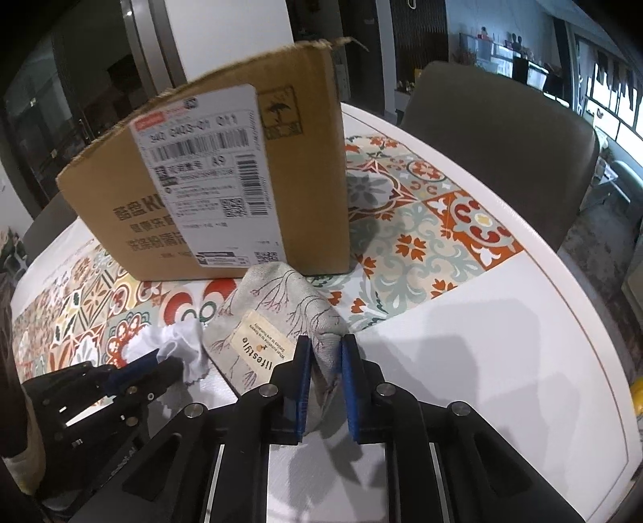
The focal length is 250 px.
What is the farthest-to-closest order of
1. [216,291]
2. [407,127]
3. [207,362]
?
[407,127] > [216,291] > [207,362]

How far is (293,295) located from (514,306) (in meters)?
0.161

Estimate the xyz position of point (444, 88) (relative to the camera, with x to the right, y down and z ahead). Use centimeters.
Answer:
(20.4, -32.3, 29.5)

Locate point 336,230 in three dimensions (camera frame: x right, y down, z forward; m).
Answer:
(0.007, -0.027, 0.144)

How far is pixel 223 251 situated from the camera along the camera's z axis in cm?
16.3

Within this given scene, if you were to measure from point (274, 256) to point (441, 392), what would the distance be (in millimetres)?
138

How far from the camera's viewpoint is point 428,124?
0.349m

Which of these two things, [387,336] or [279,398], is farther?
[387,336]

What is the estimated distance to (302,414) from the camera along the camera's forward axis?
0.070 meters

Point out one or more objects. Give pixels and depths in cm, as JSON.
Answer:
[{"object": "white table", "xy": [502, 341], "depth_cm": 13.4}, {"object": "cloth", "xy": [177, 341], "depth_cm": 15.3}, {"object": "beige fabric pouch", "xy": [277, 317], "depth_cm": 13.9}, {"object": "patterned tile mat", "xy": [421, 233], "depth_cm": 19.9}, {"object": "grey chair", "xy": [502, 133], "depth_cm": 23.5}, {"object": "box", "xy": [224, 168], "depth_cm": 10.9}]

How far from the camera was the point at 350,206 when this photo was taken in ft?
0.755

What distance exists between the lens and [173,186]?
0.380ft

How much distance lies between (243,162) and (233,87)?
0.128 ft

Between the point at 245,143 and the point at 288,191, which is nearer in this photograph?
the point at 245,143

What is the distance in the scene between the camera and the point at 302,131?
0.308ft

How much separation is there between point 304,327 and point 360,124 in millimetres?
379

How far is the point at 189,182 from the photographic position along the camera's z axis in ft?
0.375

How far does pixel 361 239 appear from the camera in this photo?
0.665ft
